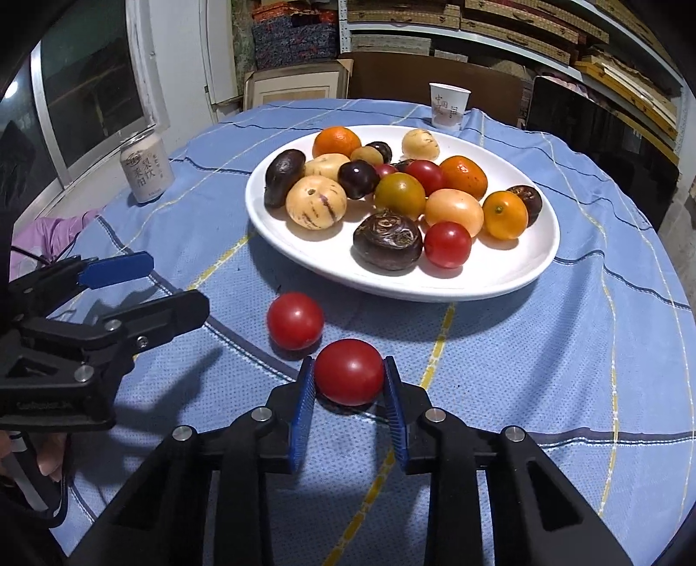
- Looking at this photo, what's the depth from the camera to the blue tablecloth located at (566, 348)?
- 4.9 inches
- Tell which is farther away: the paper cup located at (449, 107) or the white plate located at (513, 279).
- The paper cup
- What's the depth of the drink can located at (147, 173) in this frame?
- 9.3 inches
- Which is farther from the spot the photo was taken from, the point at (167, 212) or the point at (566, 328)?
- The point at (167, 212)
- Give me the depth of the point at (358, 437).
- 4.4 inches
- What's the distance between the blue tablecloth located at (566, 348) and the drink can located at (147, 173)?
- 17.5 inches
